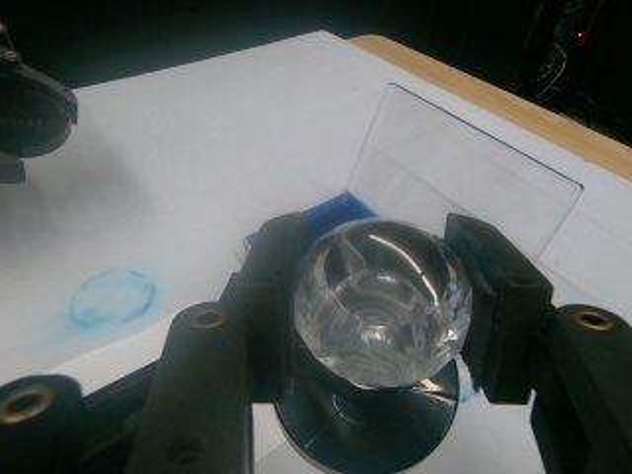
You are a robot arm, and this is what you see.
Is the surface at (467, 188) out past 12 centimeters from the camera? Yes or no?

yes

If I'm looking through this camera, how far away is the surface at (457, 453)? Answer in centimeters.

19.9 centimeters

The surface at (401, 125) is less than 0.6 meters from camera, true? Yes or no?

yes

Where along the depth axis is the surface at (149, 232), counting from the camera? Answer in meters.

0.308 meters

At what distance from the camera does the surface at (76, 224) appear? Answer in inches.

12.3 inches

